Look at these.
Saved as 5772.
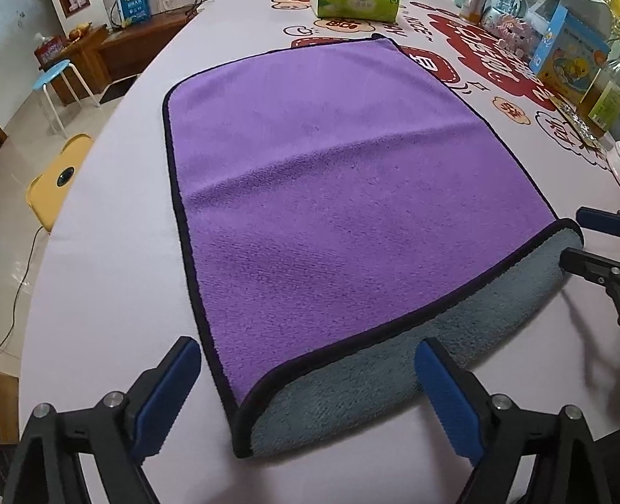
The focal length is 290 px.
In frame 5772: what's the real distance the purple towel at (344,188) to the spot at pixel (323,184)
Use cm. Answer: about 1.4 cm
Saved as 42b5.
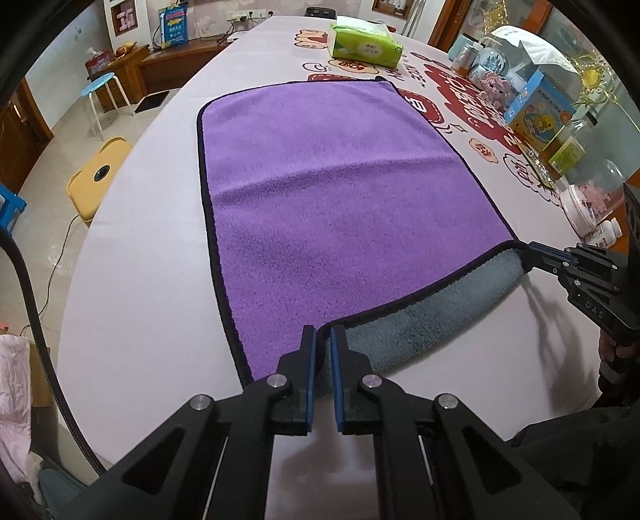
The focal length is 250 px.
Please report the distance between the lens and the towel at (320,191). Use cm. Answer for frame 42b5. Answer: about 19.5 cm
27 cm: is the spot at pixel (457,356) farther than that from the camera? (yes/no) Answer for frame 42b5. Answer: no
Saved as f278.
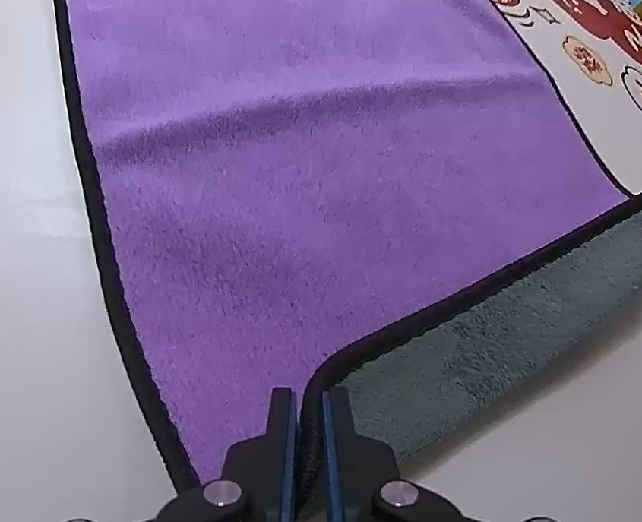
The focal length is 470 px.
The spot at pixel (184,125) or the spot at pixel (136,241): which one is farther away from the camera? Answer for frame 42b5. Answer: the spot at pixel (184,125)
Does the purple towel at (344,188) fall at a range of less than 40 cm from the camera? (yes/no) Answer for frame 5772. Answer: yes
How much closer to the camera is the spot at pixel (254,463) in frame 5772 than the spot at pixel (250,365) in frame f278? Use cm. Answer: 4.6 cm
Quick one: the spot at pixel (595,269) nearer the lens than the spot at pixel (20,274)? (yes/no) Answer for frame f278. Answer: no
